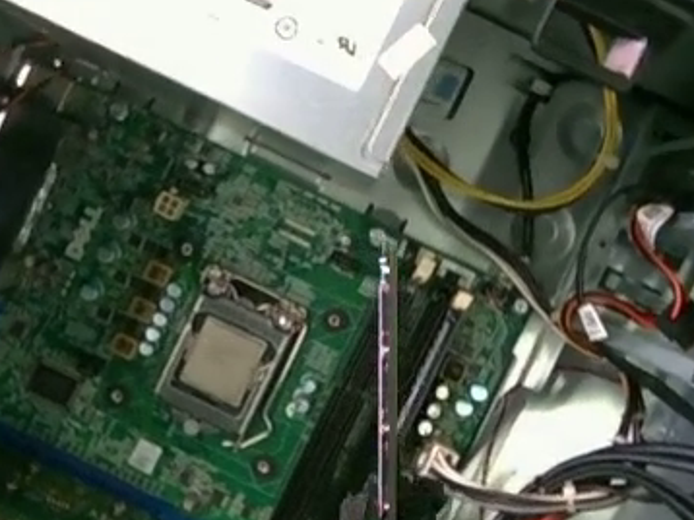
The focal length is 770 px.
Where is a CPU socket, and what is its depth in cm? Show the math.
Pixel: (237, 346)
Edge pixels: (204, 421), (261, 287)
Span in pixels = √((261 − 204)² + (421 − 287)²) = 146 px
True span ≈ 6.6 cm
Distance = focal length × true span / span in pixels = 770 × 6.6 / 146 = 34.8 cm
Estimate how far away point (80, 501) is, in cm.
32.2
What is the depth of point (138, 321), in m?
0.353
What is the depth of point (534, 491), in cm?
30.8
